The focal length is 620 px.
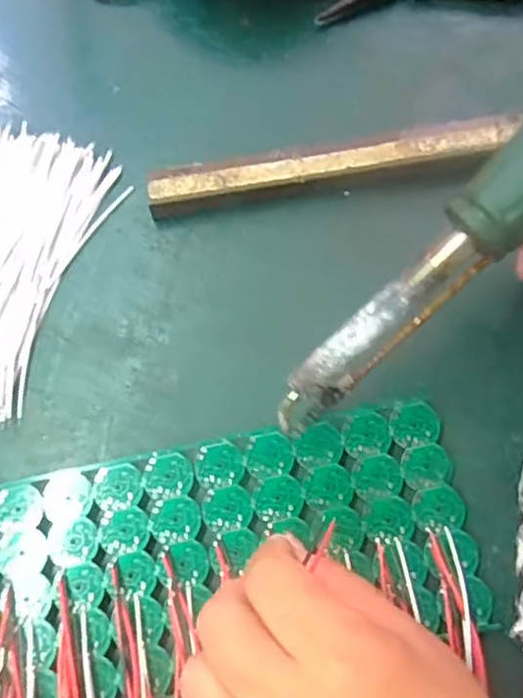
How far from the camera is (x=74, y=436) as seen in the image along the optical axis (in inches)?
11.20

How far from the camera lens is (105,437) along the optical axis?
0.28 metres

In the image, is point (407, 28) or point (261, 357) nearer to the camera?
point (261, 357)

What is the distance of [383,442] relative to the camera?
0.903 ft

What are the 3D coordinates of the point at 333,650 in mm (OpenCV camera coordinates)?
(22, 91, 191)

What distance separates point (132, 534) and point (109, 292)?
0.12 metres

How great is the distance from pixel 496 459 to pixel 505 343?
2.16 inches

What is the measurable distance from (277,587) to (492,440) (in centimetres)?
12.9

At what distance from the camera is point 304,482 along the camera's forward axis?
271 millimetres

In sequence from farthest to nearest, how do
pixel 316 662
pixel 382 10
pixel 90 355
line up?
pixel 382 10 → pixel 90 355 → pixel 316 662

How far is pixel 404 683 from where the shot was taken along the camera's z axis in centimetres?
19.2

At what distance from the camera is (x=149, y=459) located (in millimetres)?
274

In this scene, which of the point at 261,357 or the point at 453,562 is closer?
the point at 453,562

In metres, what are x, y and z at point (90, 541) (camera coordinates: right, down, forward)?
(-0.072, 0.081, 0.264)

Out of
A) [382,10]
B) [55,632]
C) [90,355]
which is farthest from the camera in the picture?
[382,10]

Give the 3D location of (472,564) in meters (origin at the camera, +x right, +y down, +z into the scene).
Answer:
(0.087, 0.090, 0.262)

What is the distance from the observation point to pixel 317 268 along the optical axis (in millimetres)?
318

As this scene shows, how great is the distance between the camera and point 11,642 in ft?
0.83

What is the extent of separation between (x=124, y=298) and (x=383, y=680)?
199 mm

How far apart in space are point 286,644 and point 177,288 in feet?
0.56

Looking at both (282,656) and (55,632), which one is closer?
(282,656)

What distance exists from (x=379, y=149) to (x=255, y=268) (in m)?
0.09

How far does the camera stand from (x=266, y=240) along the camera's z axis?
1.034 feet
